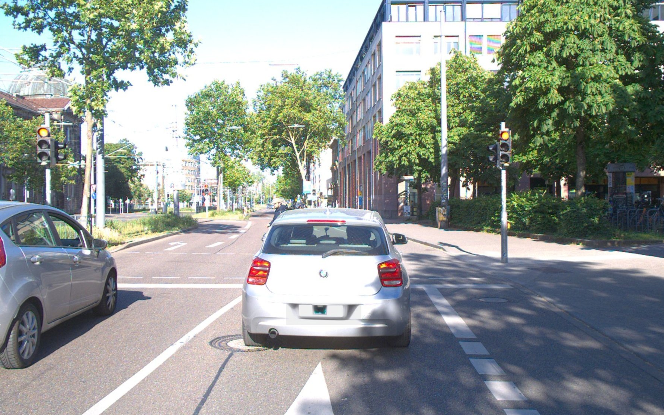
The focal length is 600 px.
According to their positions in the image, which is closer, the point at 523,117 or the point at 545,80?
the point at 545,80

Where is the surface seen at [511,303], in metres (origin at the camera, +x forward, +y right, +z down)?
(9.08, 2.72, 1.39)

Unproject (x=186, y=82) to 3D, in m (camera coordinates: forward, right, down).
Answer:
(18.89, -4.55, -3.72)

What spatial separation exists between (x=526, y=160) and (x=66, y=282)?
1827 inches

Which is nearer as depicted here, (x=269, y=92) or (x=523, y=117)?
(x=523, y=117)

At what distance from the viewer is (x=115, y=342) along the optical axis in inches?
255

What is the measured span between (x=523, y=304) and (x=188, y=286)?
18.9 ft

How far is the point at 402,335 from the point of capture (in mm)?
5955

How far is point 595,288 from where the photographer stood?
10.4m

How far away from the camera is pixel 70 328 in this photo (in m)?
7.03

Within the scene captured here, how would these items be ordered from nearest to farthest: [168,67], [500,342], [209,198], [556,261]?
[500,342] → [556,261] → [168,67] → [209,198]

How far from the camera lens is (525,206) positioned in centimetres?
2448

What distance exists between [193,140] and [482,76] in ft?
115

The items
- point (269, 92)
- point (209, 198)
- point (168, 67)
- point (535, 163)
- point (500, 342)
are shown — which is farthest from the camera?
point (269, 92)

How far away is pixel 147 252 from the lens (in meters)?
17.8

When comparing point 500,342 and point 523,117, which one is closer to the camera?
point 500,342

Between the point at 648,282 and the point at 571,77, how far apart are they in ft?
37.2

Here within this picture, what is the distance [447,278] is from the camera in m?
12.4

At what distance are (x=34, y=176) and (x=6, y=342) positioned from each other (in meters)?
81.1

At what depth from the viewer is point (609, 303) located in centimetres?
893

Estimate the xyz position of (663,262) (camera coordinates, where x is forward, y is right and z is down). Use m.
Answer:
(14.02, 7.79, 1.23)

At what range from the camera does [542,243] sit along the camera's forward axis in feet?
67.1

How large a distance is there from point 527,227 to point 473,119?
1374 cm
